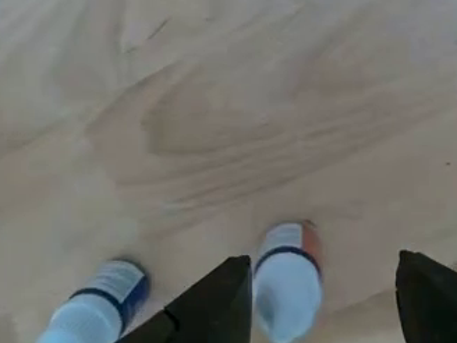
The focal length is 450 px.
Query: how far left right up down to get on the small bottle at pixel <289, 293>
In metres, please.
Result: 0.007 m left, 0.007 m down
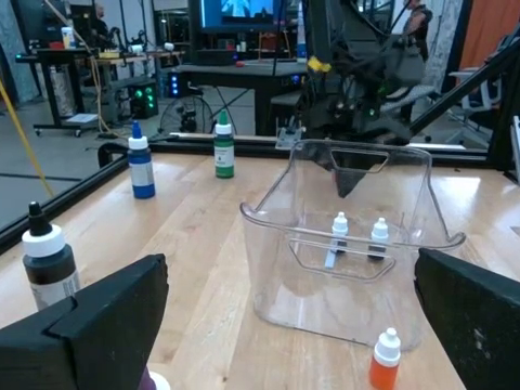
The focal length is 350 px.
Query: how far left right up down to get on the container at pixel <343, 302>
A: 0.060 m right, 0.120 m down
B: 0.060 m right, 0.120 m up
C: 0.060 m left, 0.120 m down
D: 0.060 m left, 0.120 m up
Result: A
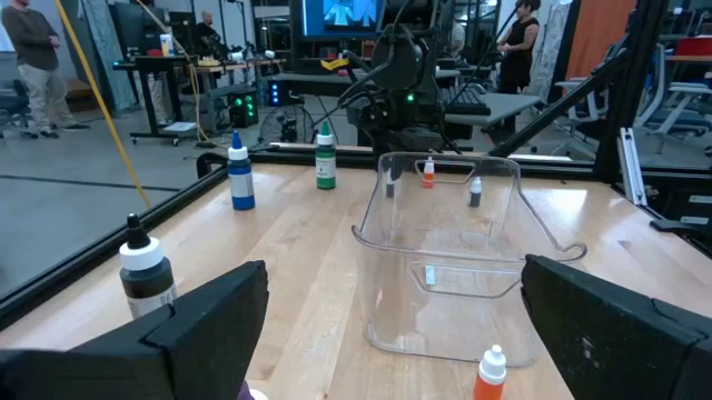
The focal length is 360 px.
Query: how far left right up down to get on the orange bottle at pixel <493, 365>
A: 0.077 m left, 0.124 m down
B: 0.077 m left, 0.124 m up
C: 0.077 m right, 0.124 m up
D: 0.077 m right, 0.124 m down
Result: D
